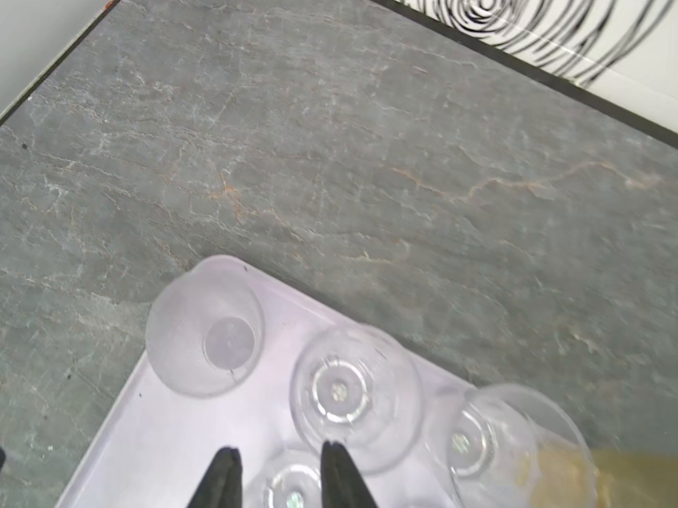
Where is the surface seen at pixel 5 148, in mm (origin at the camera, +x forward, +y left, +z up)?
(337, 365, 109)

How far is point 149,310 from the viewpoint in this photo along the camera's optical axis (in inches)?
12.12

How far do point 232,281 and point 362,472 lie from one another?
186 millimetres

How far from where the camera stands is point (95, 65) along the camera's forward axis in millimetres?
379

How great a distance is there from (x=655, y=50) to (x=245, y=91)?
414 millimetres

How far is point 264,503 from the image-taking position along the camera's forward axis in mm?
280

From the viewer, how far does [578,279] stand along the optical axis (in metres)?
0.373

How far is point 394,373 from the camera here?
0.317 meters

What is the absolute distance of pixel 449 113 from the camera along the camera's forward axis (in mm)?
413

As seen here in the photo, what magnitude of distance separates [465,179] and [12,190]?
47.1 cm

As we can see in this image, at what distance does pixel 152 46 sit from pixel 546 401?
491 mm

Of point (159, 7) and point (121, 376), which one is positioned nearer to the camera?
point (121, 376)

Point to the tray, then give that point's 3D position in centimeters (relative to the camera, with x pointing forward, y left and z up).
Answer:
(110, 466), at (26.9, 19.0, -16.6)

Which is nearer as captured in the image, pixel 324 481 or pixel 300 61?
pixel 324 481

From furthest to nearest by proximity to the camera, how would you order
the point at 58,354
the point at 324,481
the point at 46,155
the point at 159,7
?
the point at 159,7 → the point at 46,155 → the point at 58,354 → the point at 324,481

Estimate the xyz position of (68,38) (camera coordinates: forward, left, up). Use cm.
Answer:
(43.3, 36.7, 27.5)

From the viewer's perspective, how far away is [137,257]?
0.323 meters

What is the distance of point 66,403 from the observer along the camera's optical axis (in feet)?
0.914

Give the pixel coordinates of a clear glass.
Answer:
[291, 498]
